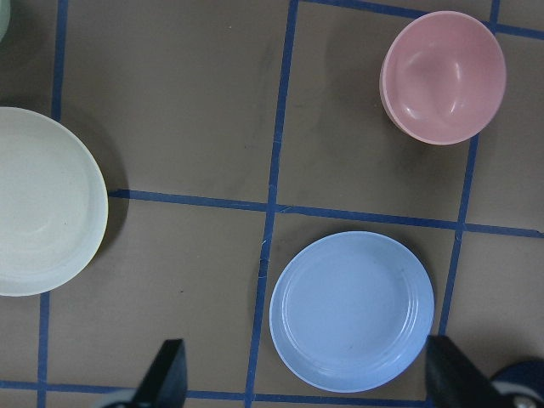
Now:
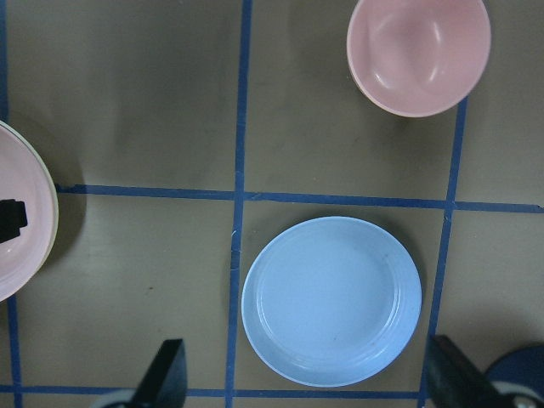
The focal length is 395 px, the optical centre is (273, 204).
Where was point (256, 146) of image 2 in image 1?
[290, 163]
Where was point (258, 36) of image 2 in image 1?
[299, 63]
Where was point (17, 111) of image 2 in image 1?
[71, 117]
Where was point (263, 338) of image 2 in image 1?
[286, 344]
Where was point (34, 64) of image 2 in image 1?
[90, 74]
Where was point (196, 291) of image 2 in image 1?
[224, 297]
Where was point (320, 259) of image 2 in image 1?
[342, 271]
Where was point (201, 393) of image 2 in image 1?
[221, 396]
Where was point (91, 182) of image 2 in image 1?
[134, 187]
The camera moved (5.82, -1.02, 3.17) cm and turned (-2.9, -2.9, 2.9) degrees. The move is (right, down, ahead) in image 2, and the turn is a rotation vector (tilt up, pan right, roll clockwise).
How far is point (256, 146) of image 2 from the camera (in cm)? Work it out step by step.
Match in image 1: (290, 163)
Lens distortion: small
Corrected for the turn = (290, 163) rotated by (2.9, 2.9, -2.9) degrees = (308, 141)
Shift in x = 308 - 256 = 52 px
Pixels from centre = 308 - 273 = 35 px
Depth = (focal length * move right - pixels from centre * move ahead) / shift = (395 * 5.82 - 35 * 3.17) / 52 = (2298.9 - 110.95) / 52 = 2187.95 / 52 = 42.1 cm
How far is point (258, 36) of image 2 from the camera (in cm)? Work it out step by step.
Match in image 1: (299, 63)
Lens distortion: small
Corrected for the turn = (299, 63) rotated by (2.9, 2.9, -2.9) degrees = (312, 38)
Shift in x = 312 - 258 = 54 px
Pixels from centre = 312 - 273 = 39 px
Depth = (focal length * move right - pixels from centre * move ahead) / shift = (395 * 5.82 - 39 * 3.17) / 54 = (2298.9 - 123.63) / 54 = 2175.27 / 54 = 40.3 cm
